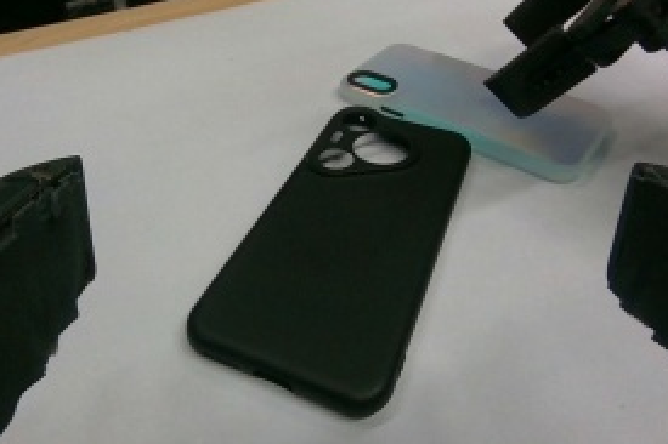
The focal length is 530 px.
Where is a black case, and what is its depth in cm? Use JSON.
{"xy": [334, 253], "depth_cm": 21.5}
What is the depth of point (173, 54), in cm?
38.3
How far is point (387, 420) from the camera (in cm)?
17.1
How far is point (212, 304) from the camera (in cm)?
19.6
